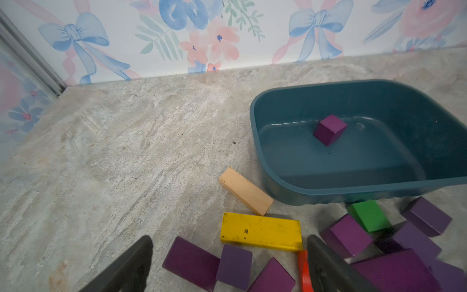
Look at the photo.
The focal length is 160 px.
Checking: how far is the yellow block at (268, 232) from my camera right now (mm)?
183 mm
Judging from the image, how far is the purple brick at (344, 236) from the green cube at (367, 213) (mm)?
50 mm
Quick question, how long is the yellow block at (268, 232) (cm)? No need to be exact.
9 cm
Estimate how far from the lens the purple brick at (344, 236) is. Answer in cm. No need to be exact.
16 cm
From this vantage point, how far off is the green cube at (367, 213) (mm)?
187 mm
